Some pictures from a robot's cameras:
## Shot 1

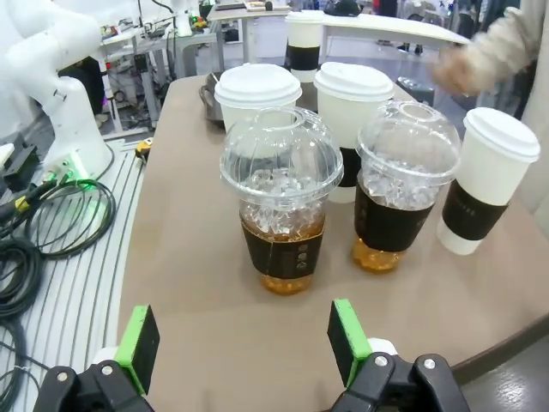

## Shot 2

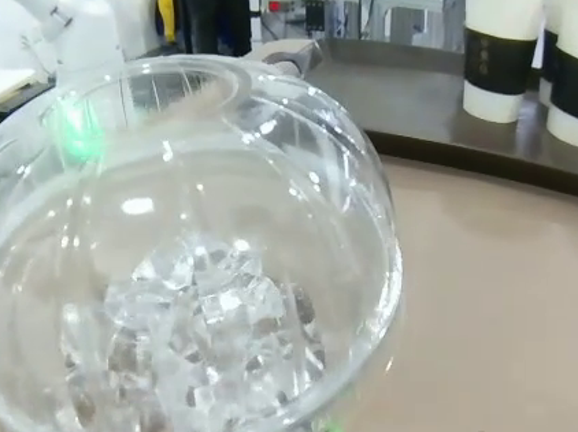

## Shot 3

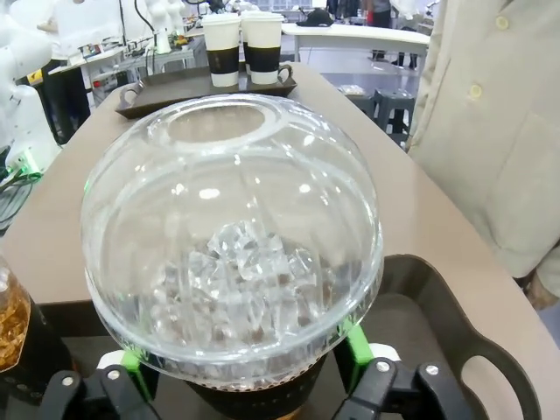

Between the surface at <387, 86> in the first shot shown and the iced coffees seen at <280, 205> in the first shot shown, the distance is 0.197 m.
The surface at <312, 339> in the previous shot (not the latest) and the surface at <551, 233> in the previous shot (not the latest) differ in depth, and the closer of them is the surface at <312, 339> in the previous shot (not the latest).
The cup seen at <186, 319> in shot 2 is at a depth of 0.079 m.
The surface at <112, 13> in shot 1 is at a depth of 1.668 m.
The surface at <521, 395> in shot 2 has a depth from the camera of 0.225 m.
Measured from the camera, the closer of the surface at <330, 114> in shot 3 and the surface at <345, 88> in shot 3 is the surface at <330, 114> in shot 3.
